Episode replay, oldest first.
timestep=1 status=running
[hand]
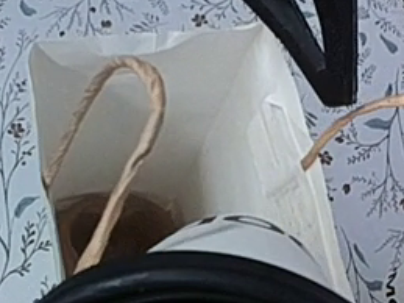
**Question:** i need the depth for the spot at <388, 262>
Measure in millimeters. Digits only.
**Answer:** 513

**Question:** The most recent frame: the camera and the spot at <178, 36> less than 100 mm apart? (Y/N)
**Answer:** N

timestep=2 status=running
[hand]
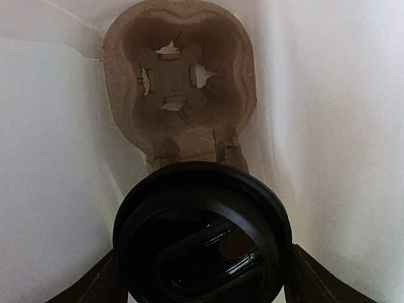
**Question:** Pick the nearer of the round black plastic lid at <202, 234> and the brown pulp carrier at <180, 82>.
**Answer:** round black plastic lid

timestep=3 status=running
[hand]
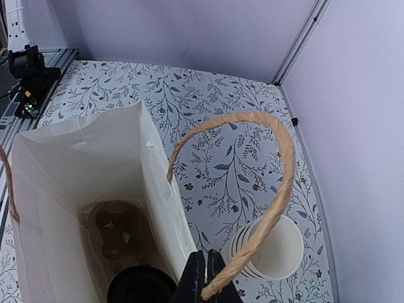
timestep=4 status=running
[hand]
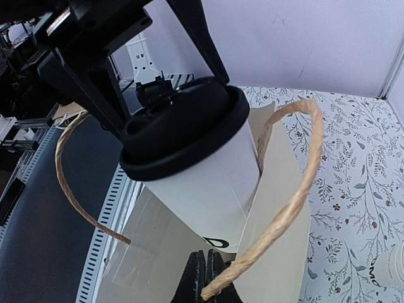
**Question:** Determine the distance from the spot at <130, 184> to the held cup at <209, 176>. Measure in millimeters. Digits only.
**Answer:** 415

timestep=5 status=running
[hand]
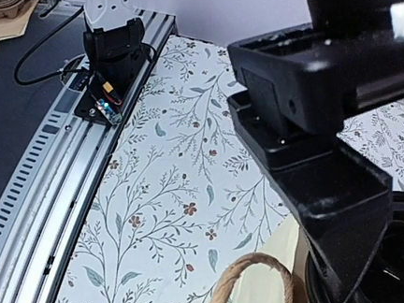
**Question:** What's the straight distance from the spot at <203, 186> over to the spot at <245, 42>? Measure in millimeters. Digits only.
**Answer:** 370

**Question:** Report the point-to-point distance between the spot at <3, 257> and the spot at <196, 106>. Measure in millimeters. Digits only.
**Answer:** 378

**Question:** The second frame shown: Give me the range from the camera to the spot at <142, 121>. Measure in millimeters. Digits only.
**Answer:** 122

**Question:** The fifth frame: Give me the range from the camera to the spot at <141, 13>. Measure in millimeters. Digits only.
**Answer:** 655

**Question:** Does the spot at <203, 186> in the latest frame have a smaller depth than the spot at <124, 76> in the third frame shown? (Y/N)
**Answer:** Y

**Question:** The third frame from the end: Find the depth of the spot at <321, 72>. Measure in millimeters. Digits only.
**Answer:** 526

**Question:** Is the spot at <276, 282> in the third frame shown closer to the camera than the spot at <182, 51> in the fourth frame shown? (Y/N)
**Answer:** Y

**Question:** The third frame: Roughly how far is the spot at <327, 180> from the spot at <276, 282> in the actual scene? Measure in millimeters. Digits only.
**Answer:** 288

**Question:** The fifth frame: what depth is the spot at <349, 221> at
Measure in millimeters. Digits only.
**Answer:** 57

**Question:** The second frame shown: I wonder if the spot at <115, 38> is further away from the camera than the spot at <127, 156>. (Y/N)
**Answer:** N

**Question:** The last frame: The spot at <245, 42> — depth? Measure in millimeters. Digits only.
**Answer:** 94

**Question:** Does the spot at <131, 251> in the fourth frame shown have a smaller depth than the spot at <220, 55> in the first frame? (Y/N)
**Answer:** Y

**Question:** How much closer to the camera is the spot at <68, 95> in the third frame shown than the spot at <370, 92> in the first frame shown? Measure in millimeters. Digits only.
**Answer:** 120

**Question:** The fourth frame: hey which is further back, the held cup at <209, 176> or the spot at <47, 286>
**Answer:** spot at <47, 286>

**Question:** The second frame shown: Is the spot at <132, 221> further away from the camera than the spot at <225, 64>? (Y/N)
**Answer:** N

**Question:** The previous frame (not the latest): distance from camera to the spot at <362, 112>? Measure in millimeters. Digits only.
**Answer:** 536

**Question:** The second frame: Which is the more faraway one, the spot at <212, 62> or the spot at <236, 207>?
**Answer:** spot at <212, 62>

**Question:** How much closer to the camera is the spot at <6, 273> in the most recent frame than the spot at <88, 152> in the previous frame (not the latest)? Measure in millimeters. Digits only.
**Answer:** 206

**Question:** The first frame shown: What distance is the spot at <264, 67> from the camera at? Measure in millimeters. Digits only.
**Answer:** 256

